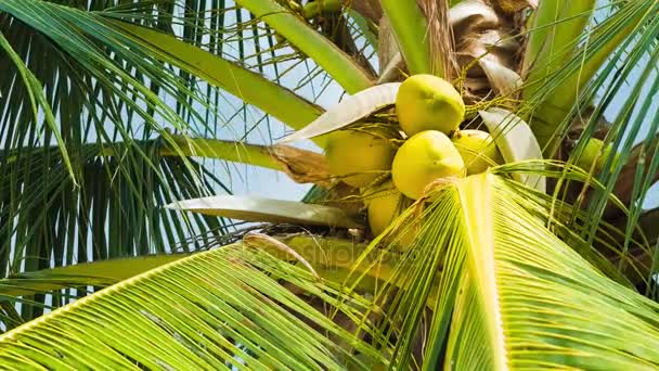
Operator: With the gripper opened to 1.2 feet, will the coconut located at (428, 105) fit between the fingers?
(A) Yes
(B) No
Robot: A
